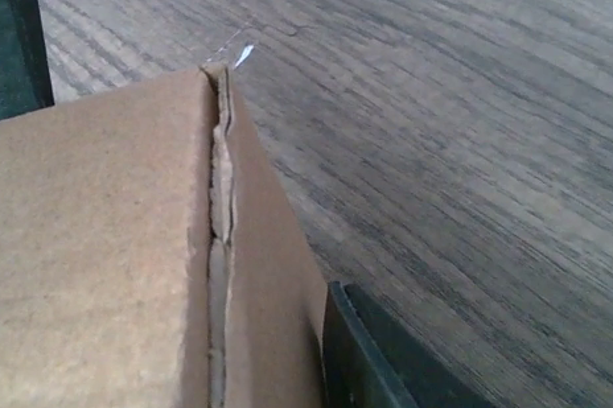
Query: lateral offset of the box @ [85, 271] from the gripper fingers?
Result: left 0.7 in
